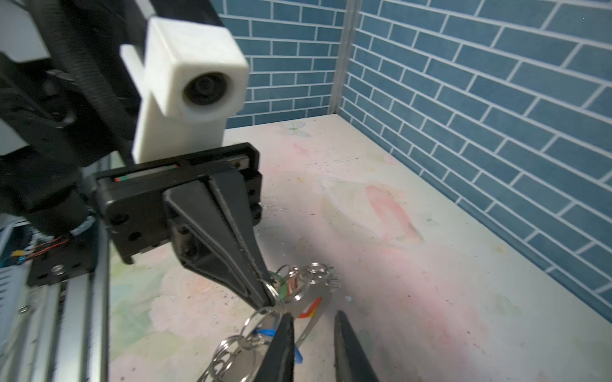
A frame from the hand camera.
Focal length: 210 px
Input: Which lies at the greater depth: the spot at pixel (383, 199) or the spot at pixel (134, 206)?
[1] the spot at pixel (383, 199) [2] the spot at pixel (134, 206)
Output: [1]
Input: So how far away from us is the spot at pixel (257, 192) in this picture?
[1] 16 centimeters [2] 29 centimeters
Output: [1]
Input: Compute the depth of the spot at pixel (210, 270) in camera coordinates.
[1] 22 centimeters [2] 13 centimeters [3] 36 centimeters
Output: [2]
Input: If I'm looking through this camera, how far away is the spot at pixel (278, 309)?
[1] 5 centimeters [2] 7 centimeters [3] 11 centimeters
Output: [3]
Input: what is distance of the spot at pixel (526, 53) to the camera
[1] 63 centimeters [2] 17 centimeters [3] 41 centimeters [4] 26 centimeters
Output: [3]
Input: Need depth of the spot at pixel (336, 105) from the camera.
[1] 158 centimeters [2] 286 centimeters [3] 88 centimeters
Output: [3]
